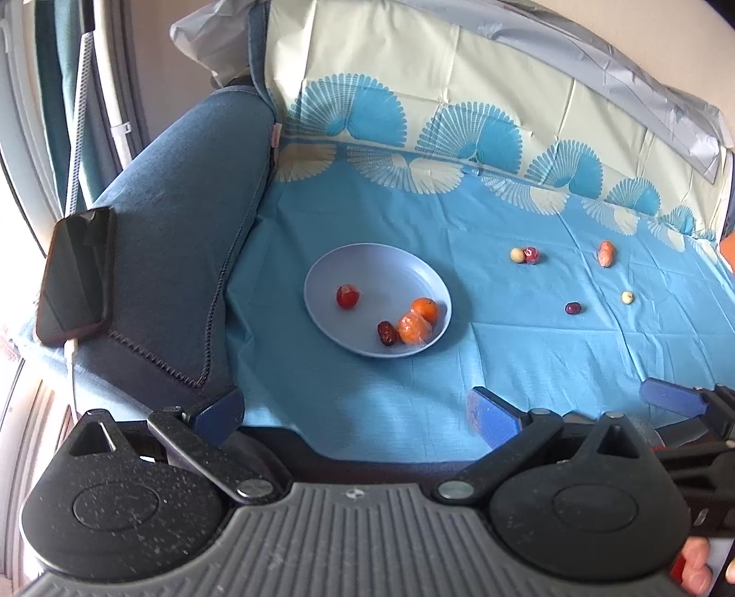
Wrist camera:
Q1. the spot at (398,81) further from lens than the spot at (491,424)
Write 1 for yes and 0 for no.
A1. 1

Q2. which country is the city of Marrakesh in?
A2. Marrakesh is in Morocco.

Q3. I'd like the distance from the camera to the spot at (411,29). Report lengths in centimeters. Answer in a sentence.
A3. That's 53.9 cm.

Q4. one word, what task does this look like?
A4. Sorting

Q5. Does the spot at (445,464) lie farther from the camera than the spot at (370,26)? Write 1 for yes and 0 for no.
A5. 0

Q6. How far away does the plate at (322,271) sit from the point where this was shot in centimeters? Tell me briefly.
A6. Approximately 47.1 cm.

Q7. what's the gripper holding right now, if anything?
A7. nothing, jaws are open

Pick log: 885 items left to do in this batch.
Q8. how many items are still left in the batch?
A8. There are 885 items left in the batch.

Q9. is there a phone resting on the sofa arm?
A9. Yes, a dark phone is lying on the blue sofa arm.

